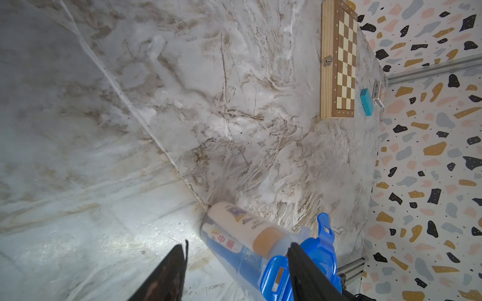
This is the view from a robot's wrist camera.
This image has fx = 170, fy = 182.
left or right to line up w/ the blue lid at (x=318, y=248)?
Right
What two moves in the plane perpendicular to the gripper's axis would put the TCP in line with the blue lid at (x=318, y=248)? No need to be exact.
8 cm to the right, then 6 cm down
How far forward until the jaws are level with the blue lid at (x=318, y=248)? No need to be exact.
About 4 cm
